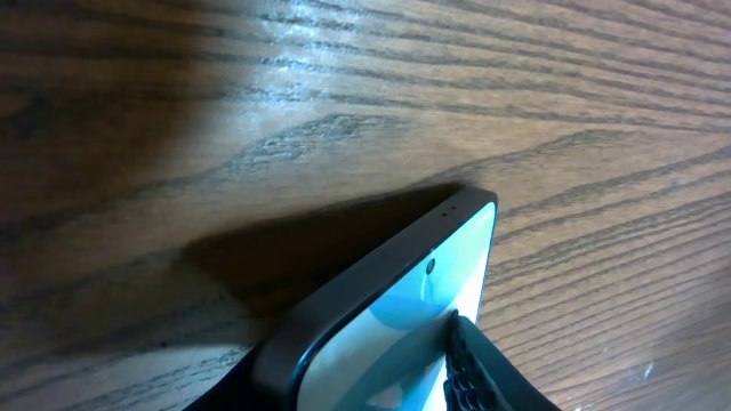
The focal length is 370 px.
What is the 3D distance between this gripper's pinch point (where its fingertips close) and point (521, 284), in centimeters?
6.5

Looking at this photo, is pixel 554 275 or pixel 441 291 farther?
pixel 554 275

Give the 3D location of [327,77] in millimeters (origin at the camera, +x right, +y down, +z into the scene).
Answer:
(-8, -26, 74)

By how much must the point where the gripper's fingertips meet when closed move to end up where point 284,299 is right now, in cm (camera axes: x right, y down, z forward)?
(-1.9, -1.1, -0.4)

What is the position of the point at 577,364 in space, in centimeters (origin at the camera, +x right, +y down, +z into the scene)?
(10.0, 7.5, 17.4)

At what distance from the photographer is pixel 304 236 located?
86 mm

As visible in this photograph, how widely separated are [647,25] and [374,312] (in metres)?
0.11

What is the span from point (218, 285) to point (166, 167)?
0.095ft

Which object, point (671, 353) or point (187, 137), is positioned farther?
point (671, 353)

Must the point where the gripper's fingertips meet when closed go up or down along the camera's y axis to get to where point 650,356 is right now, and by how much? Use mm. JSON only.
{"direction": "down", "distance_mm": 52}

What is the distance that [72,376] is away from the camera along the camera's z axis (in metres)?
0.08

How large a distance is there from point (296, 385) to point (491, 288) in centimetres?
8.2

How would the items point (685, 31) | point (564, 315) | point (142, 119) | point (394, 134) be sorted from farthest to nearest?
point (564, 315) → point (685, 31) → point (394, 134) → point (142, 119)

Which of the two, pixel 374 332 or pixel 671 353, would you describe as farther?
pixel 671 353

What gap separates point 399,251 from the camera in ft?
0.27

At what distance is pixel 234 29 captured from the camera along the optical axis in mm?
64

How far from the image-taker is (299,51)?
2.75 inches

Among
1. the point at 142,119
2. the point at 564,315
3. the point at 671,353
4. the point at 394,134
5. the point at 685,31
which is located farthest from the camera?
the point at 671,353

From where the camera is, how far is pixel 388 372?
8.1 cm

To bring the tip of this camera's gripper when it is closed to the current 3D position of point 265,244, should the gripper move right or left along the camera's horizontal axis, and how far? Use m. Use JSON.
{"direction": "left", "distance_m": 0.022}

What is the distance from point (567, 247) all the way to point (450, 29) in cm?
9.1

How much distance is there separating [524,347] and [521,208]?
6.8cm

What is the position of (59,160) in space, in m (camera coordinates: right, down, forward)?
(-0.051, -0.008, 0.061)

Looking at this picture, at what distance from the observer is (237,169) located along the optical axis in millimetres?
74

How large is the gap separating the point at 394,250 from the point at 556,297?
0.309ft

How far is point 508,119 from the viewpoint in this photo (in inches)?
3.83

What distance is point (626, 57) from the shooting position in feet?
0.35
